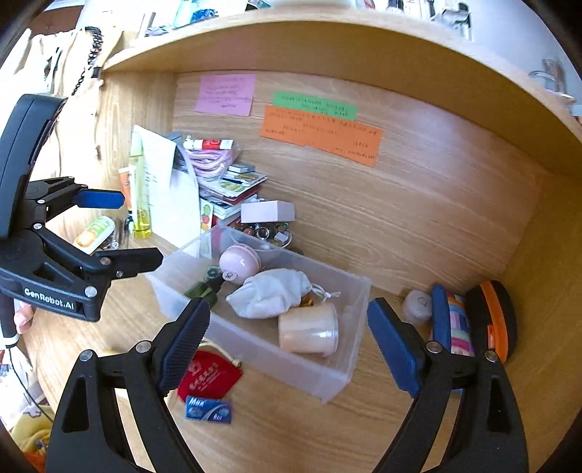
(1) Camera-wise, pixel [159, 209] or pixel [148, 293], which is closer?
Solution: Pixel [148, 293].
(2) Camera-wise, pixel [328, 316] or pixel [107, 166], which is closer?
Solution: Pixel [328, 316].
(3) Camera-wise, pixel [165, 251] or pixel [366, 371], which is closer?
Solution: Pixel [366, 371].
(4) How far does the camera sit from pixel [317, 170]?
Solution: 36.8 cm.
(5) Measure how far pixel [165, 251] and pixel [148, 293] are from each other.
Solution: 10.9 cm.
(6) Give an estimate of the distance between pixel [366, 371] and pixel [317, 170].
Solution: 32.3 cm.
